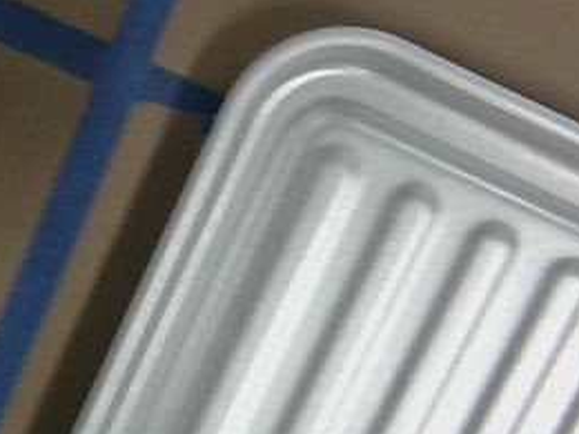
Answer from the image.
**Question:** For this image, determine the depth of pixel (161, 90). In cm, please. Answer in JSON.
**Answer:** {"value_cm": 23.0}

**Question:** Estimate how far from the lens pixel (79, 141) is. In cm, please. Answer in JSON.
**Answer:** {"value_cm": 22.9}

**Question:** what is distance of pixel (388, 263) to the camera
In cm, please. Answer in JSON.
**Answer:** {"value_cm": 24.1}

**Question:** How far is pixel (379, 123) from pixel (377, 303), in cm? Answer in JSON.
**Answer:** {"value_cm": 4.1}

